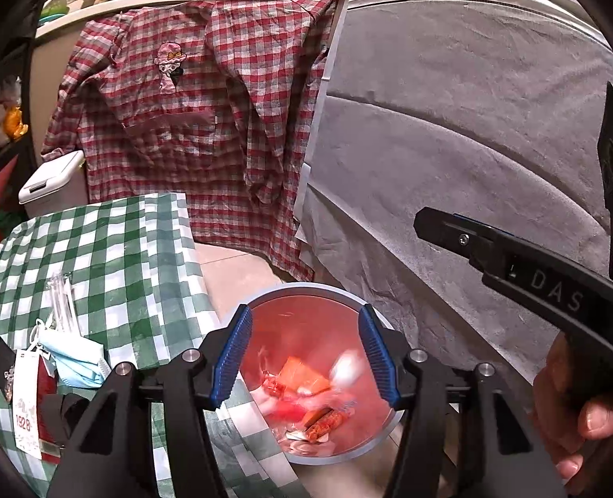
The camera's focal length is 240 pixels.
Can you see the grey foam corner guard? no
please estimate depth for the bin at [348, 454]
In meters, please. I'd say 0.183 m.
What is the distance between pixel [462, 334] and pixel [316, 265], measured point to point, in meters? 0.351 m or so.
